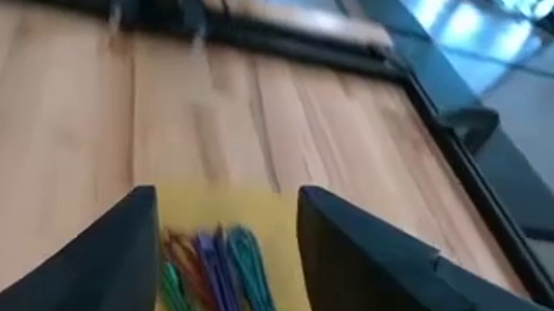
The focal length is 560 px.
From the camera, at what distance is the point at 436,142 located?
0.74 metres

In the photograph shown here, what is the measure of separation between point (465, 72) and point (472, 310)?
3.52 m

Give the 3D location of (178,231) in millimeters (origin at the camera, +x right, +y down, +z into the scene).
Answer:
(-82, 62, 453)

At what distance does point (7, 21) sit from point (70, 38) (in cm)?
7.3

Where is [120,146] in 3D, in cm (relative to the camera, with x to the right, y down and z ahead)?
(-14.8, -0.9, 50.5)

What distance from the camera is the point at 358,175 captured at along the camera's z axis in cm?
62.4

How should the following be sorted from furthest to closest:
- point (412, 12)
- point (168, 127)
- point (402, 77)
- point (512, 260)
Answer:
point (412, 12)
point (402, 77)
point (512, 260)
point (168, 127)

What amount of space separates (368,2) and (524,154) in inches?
54.08

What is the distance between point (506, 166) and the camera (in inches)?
107.08

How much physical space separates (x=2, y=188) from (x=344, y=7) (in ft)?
10.58

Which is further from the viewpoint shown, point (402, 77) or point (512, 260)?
point (402, 77)

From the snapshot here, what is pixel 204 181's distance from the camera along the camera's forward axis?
20.37 inches

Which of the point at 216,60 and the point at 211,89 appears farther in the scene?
the point at 216,60

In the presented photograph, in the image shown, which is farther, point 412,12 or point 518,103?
point 412,12

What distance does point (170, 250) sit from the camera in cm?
42.6

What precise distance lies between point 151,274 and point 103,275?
0.88 inches

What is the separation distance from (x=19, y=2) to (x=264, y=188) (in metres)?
0.37

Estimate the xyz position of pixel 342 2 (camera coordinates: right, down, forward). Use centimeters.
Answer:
(39.6, -95.4, 347.0)

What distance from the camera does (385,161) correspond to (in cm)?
66.6

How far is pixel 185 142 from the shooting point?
1.797 ft

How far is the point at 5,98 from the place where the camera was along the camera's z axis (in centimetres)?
48.5

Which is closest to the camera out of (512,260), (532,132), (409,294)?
(409,294)

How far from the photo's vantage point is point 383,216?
589 millimetres
